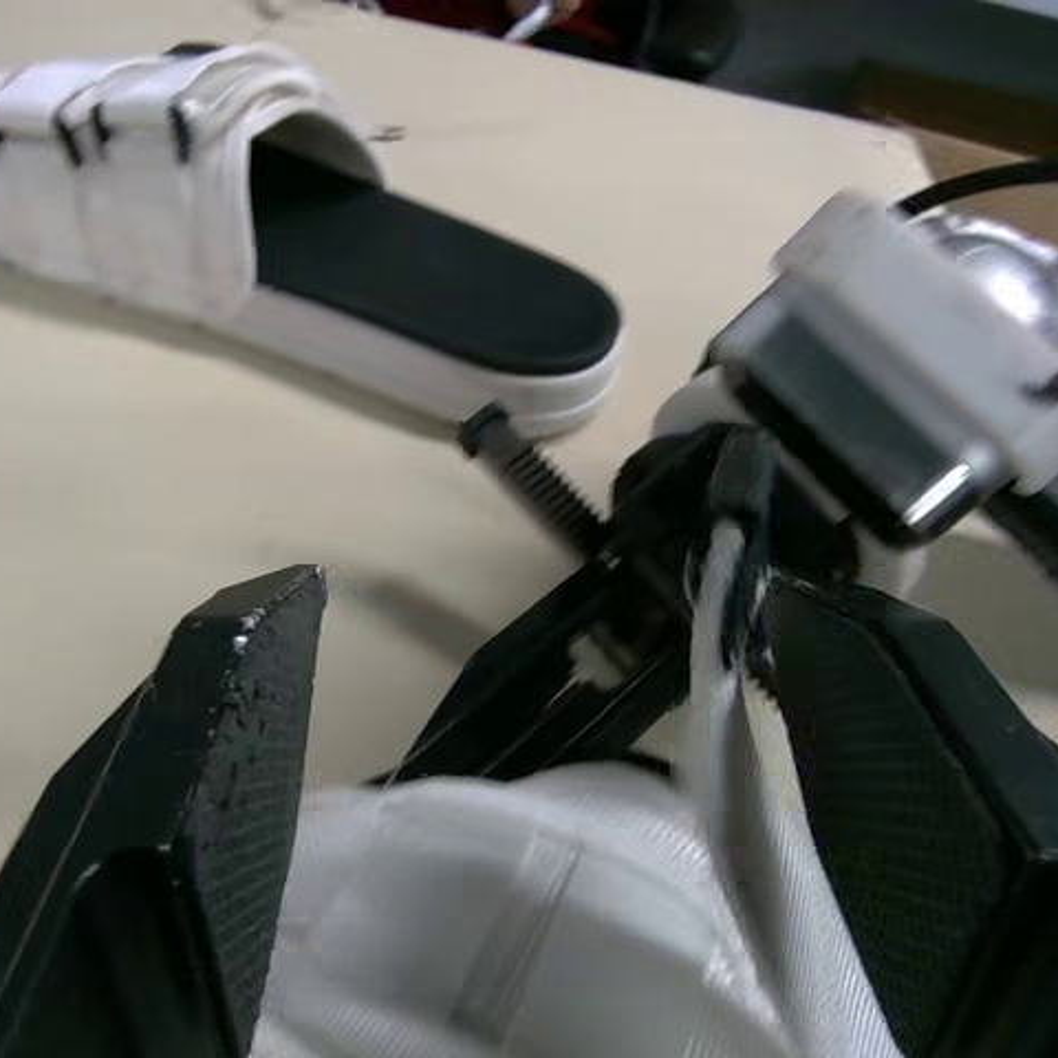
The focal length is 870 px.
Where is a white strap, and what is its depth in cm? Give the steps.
Location: (102, 166)
Edges: (162, 57), (185, 319)
Apparent size = √((185 − 162)² + (319 − 57)²) = 263 px
Physical size ≈ 7.9 cm
Depth = focal length × physical size / apparent size = 870 × 7.9 / 263 = 26.1 cm
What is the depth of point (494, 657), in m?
0.166
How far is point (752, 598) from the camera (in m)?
0.128
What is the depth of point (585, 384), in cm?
26.4
